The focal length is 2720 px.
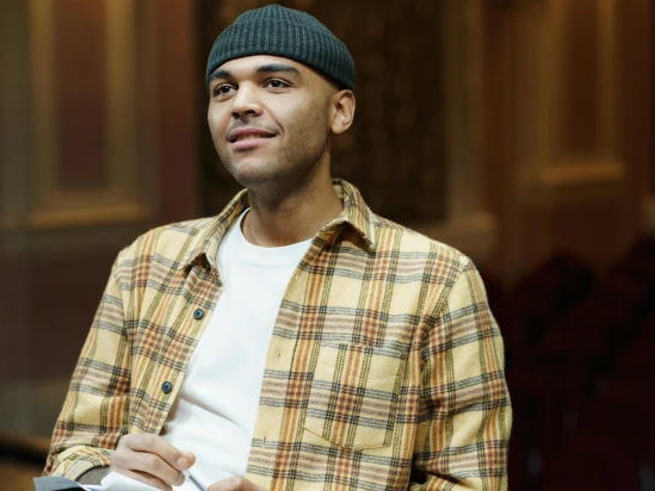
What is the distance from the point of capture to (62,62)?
29.0 ft

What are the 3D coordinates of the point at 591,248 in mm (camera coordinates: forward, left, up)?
(13277, -1290, -15)

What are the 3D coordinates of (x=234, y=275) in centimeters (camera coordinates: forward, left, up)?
(310, 11, -3)

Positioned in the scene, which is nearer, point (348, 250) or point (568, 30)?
point (348, 250)

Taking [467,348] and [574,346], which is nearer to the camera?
[467,348]

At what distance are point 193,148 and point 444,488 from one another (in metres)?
6.67

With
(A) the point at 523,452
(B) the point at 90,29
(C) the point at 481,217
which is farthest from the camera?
(C) the point at 481,217

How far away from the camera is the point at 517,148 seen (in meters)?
12.4

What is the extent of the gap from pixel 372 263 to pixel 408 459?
9.3 inches

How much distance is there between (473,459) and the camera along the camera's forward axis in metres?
2.94

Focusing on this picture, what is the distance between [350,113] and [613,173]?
10480mm

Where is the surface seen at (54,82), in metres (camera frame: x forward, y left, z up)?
(8.77, 0.88, 0.53)

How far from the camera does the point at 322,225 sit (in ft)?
10.1

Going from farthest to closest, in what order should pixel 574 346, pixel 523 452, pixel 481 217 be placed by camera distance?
pixel 481 217, pixel 574 346, pixel 523 452

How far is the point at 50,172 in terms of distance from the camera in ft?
29.0

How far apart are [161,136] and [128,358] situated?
6214 millimetres

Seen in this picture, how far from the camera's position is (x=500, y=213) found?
40.4 feet

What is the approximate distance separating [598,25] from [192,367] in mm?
10409

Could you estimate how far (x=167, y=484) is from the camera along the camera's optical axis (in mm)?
2776

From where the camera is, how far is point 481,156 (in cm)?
1204

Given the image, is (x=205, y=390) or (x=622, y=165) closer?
(x=205, y=390)

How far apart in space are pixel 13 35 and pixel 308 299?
5731 millimetres

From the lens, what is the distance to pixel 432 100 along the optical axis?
11.6 metres
